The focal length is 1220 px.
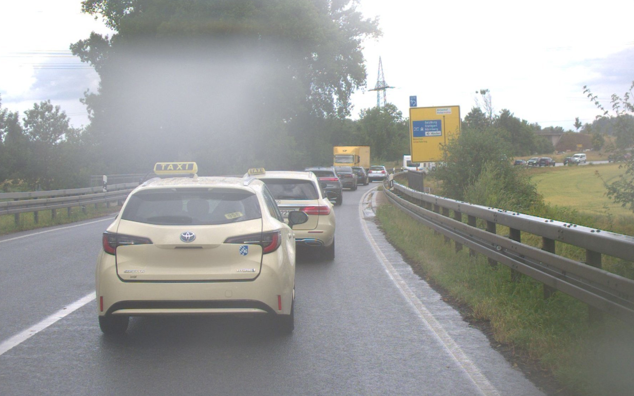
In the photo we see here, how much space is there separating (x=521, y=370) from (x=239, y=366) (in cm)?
223

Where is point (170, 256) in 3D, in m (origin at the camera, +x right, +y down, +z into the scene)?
(-1.22, 0.49, 10.15)

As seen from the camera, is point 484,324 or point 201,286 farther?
point 484,324

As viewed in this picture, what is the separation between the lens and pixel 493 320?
11.7m

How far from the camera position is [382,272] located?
1814cm

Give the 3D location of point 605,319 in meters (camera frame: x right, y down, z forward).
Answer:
(2.49, 1.04, 10.53)

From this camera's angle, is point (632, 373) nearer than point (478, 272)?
Yes

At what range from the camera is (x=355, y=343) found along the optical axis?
10.8m

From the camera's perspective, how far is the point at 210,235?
10145 millimetres

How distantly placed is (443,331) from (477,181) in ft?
88.7

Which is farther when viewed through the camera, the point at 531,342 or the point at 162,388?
the point at 531,342

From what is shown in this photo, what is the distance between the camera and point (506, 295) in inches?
502

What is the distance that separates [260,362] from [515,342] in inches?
85.1

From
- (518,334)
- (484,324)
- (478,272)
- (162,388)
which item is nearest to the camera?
(162,388)

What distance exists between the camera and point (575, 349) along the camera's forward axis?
962 centimetres

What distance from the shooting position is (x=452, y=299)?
1444 cm

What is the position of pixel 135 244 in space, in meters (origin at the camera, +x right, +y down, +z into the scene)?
(-1.53, 0.39, 10.23)

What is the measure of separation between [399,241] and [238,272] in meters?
15.5

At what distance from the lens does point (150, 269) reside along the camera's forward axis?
10.2 metres

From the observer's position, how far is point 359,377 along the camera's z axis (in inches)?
359

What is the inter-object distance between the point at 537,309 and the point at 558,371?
3082 mm

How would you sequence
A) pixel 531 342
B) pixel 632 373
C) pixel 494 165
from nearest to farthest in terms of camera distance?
pixel 632 373 < pixel 531 342 < pixel 494 165

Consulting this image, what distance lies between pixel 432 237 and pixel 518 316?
11.8m
